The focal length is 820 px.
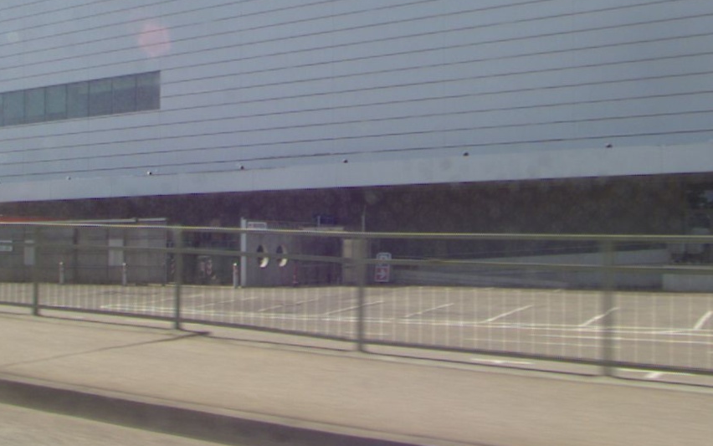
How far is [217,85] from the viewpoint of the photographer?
50678 millimetres

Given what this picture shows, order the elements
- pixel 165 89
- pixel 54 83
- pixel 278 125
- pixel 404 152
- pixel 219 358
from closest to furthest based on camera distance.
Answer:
pixel 219 358, pixel 404 152, pixel 278 125, pixel 165 89, pixel 54 83

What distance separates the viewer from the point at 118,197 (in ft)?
158

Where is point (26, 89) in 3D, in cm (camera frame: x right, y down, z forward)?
(-2400, -929, 5811)

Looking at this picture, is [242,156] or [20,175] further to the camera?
[20,175]

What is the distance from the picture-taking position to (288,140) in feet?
158

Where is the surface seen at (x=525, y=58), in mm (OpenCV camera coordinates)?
(8481, -8008, 42301)

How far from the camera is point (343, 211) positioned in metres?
47.4

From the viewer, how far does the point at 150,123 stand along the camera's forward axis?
5296 cm

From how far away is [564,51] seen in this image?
41459 millimetres

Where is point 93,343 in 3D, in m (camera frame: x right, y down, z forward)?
(-2.86, 1.25, 8.74)

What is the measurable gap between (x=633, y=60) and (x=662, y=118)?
9.91 ft

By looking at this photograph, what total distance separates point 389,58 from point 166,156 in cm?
1628

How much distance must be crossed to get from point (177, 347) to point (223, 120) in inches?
1686

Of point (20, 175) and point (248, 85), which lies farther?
point (20, 175)

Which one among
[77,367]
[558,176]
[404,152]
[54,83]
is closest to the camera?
[77,367]

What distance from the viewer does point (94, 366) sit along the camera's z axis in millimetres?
7408

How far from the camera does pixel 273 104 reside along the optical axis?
4884 cm

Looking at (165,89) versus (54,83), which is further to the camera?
(54,83)

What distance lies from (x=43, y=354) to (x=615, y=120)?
1431 inches

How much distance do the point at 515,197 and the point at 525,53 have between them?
7014mm

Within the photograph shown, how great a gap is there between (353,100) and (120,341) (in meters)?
38.6

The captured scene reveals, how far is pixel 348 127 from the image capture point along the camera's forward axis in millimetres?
46614
